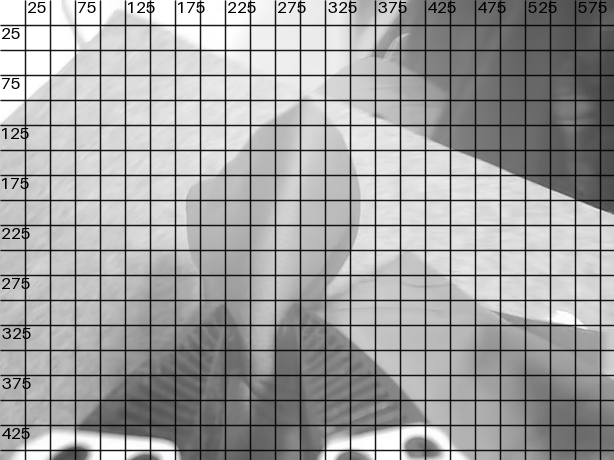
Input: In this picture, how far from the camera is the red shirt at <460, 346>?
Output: Roughly 27.2 cm.
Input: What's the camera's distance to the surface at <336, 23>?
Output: Roughly 102.2 cm.
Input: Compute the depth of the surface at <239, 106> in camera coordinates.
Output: Roughly 42.8 cm.
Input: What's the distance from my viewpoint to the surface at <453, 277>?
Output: Roughly 33.7 cm.
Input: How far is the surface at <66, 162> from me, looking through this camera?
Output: Roughly 41.4 cm.
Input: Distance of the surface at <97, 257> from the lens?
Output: Roughly 36.7 cm.
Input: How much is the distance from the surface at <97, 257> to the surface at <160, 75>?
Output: Roughly 20.7 cm.
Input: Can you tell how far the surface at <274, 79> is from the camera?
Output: Roughly 44.2 cm.
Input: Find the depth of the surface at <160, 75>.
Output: Roughly 45.6 cm.
